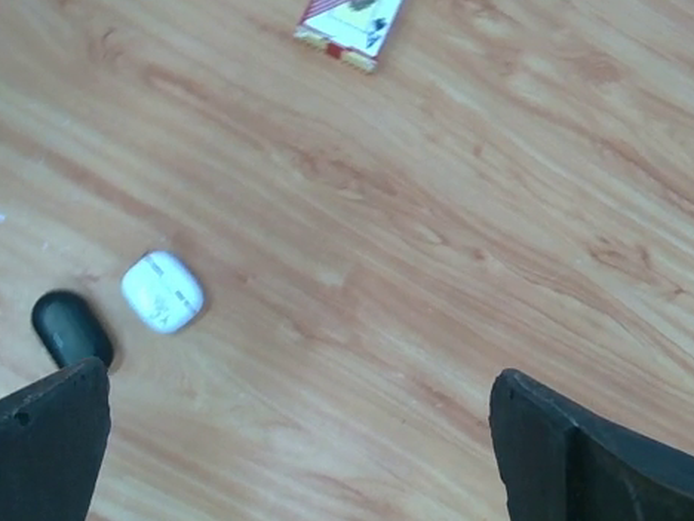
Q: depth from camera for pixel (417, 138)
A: 50.8 cm
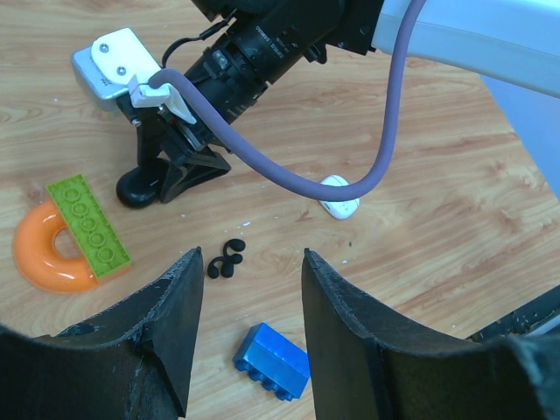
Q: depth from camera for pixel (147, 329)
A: 7.3 cm
